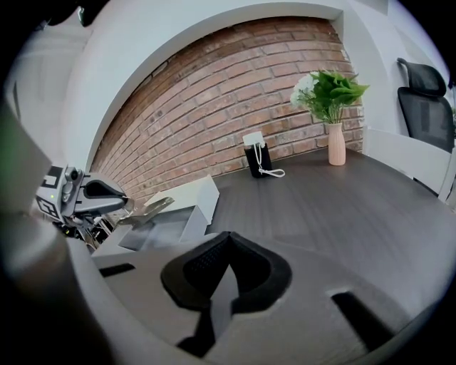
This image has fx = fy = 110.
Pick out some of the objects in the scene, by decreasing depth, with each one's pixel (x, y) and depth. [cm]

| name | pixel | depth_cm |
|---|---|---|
| black pouch | [249, 152] | 34.4 |
| white box | [203, 193] | 26.4 |

